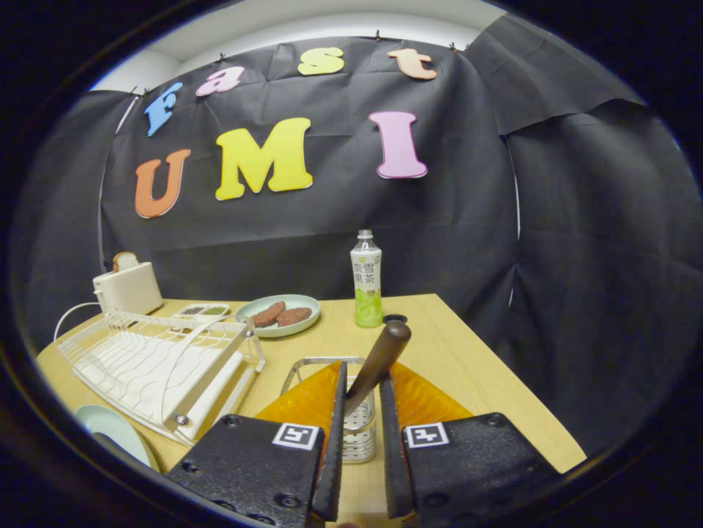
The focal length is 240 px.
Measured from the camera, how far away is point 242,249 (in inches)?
29.07

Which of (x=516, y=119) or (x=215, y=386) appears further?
(x=516, y=119)

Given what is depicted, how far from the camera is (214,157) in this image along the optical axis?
2.205 ft

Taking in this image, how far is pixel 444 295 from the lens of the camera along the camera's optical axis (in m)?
0.76

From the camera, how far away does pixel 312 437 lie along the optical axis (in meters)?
0.06

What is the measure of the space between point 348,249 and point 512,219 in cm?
59.4

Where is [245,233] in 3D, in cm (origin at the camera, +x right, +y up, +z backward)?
(-35.6, 11.8, -73.1)

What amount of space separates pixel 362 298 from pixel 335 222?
362mm

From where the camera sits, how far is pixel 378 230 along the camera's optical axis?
733 millimetres

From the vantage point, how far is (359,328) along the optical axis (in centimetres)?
46.9

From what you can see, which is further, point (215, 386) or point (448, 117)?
point (448, 117)

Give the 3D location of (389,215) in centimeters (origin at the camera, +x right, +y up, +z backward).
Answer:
(12.0, 17.6, -72.4)

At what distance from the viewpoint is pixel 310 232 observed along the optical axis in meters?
0.73

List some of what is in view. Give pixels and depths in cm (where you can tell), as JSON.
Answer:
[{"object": "metal mesh basket", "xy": [359, 432]}, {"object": "small tray", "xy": [203, 310], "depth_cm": 54.9}, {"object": "pale green plate", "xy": [108, 432]}, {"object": "brown handle", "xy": [385, 358], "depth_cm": 10.2}, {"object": "small dark cap", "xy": [396, 317]}, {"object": "white wire dish rack", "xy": [160, 367]}]

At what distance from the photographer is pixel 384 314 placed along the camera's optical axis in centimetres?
52.3

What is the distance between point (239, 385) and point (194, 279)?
2.234 ft

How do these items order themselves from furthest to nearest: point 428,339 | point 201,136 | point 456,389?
1. point 201,136
2. point 428,339
3. point 456,389

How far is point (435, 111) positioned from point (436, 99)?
0.08 meters
